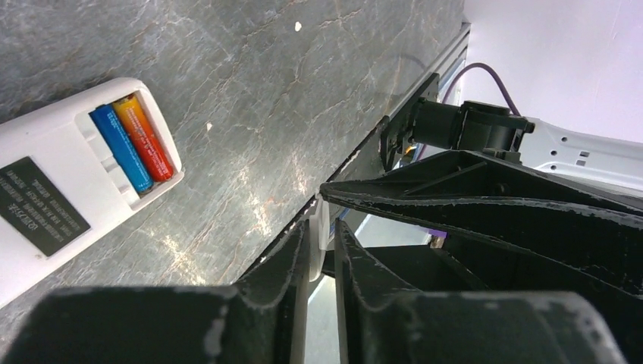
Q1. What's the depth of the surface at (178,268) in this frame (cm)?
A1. 20.1 cm.

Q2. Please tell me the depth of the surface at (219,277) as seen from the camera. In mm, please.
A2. 236 mm.

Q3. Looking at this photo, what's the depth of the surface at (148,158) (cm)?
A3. 15.0 cm.

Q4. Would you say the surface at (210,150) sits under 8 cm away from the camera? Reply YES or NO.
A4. NO.

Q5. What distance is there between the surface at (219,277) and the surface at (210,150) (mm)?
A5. 97 mm.

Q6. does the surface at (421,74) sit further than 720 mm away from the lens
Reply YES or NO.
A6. NO.

